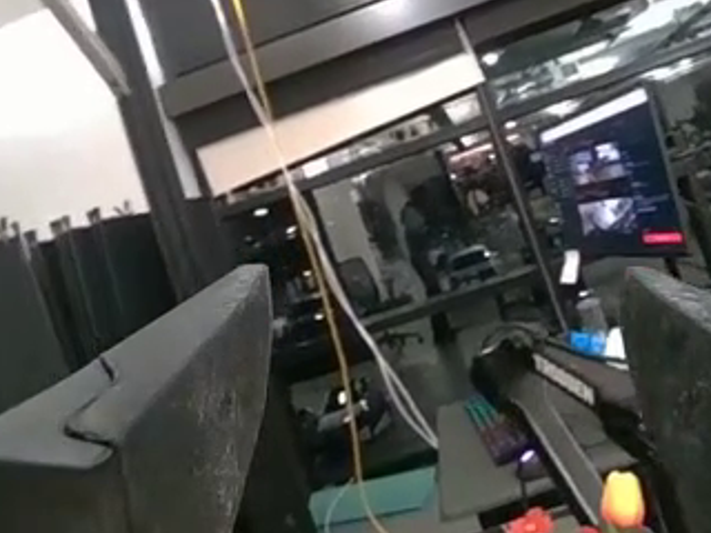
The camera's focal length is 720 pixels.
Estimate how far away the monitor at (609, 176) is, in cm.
142.6
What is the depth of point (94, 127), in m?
3.47
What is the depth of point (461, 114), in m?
3.66
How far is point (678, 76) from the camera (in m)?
3.63
